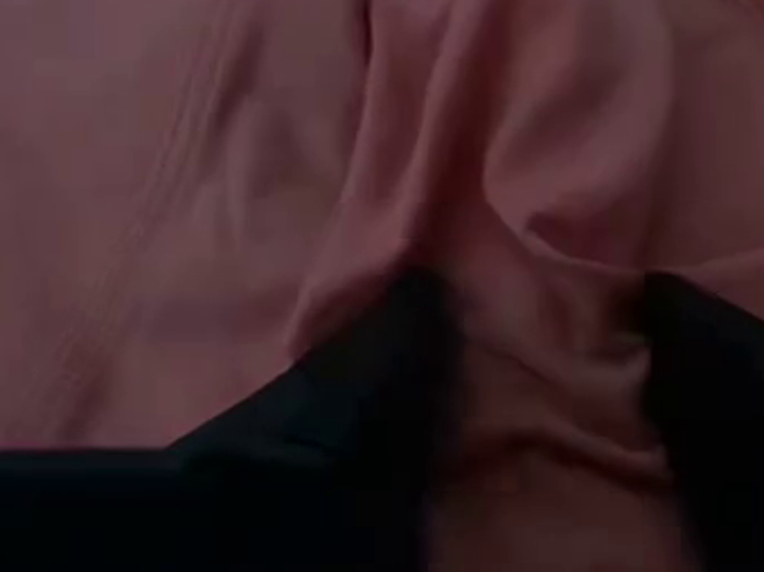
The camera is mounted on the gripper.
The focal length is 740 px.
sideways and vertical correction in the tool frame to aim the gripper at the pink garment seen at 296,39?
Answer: 38 mm left; 36 mm up
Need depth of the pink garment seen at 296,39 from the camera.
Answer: approximately 115 mm
